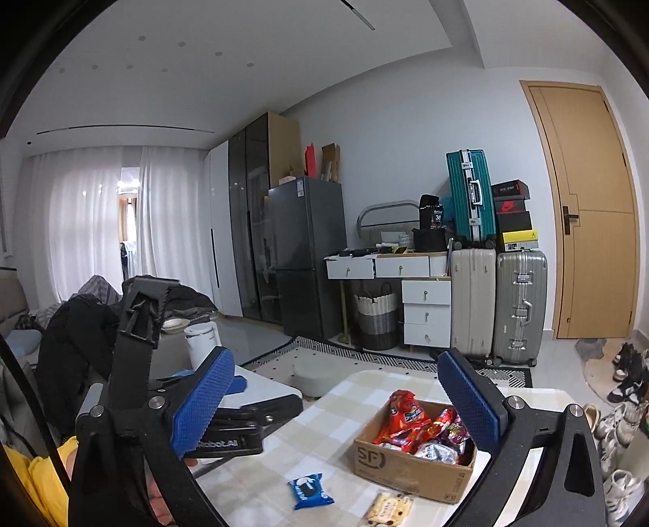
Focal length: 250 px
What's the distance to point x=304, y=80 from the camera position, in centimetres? 223.4 centimetres
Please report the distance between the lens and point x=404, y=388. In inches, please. 27.9 inches
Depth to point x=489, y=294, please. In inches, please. 66.1 inches
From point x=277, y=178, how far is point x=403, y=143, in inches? 60.7 inches
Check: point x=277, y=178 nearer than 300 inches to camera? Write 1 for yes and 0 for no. 1
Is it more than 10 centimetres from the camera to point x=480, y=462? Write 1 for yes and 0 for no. 1
